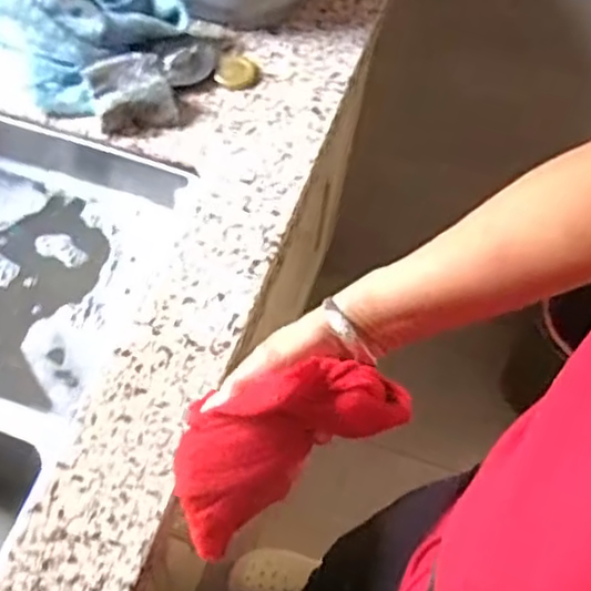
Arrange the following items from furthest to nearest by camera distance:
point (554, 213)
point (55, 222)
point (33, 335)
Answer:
point (55, 222), point (33, 335), point (554, 213)

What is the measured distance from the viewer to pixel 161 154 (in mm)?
790

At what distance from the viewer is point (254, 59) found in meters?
0.879

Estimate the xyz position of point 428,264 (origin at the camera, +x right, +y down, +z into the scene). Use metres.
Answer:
(0.085, -0.018, 0.478)

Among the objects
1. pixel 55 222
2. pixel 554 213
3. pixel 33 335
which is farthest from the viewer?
pixel 55 222

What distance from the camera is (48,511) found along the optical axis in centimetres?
54.9

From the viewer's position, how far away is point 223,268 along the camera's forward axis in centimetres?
70.4

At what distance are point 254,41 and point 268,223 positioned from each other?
0.276 meters

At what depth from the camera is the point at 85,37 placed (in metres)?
0.816

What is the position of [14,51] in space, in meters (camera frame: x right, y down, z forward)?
(-0.321, -0.274, 0.823)

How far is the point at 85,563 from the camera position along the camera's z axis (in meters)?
0.532

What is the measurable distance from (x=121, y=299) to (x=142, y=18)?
0.317m

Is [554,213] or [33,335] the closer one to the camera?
[554,213]

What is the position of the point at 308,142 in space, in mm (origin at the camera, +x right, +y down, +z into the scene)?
(11, -165, 810)

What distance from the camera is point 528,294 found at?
466 millimetres

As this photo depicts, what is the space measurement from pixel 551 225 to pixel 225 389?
0.749ft

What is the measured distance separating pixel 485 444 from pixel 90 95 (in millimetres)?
1117

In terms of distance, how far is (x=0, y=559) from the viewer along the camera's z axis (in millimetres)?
529

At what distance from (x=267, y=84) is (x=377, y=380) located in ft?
1.629

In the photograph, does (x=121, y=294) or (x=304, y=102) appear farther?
(x=304, y=102)

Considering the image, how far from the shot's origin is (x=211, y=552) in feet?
1.604

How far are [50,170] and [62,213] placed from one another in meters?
0.066

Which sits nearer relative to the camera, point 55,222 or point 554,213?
point 554,213
